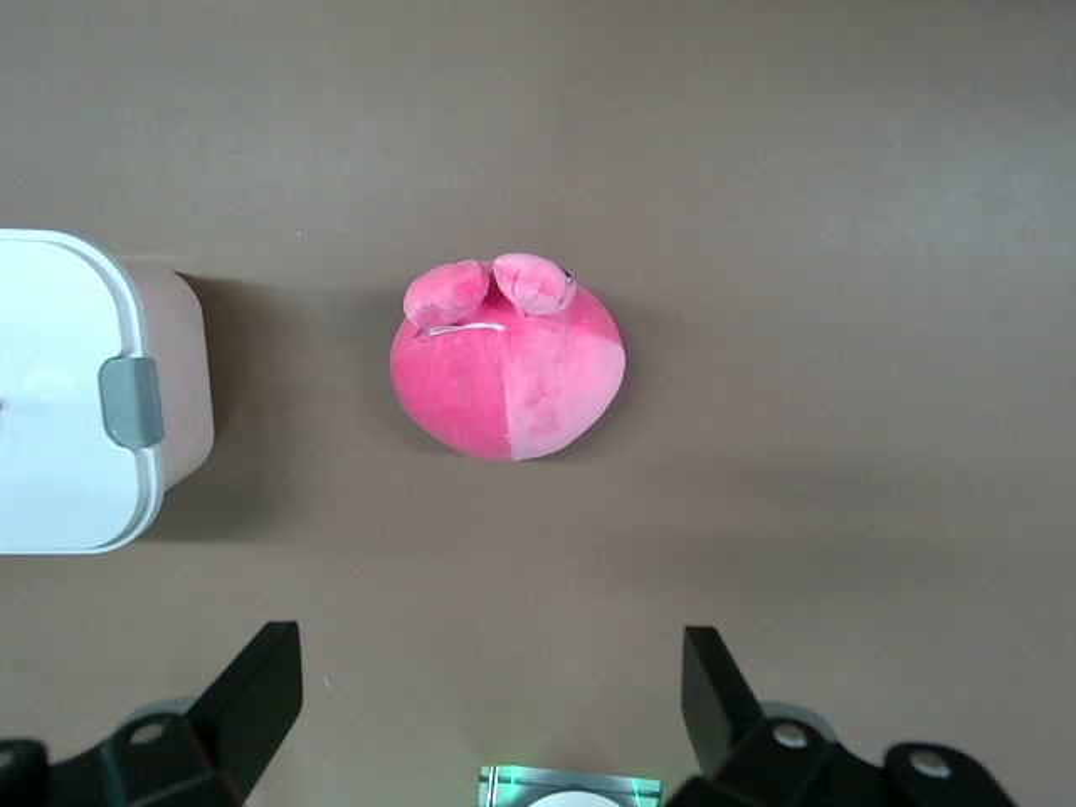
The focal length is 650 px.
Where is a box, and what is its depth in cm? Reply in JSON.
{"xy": [61, 385], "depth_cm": 44.8}
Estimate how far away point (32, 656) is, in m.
0.672
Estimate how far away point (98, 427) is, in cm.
45.4
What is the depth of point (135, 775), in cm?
9.6
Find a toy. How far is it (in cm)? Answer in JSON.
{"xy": [510, 362], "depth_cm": 46.1}
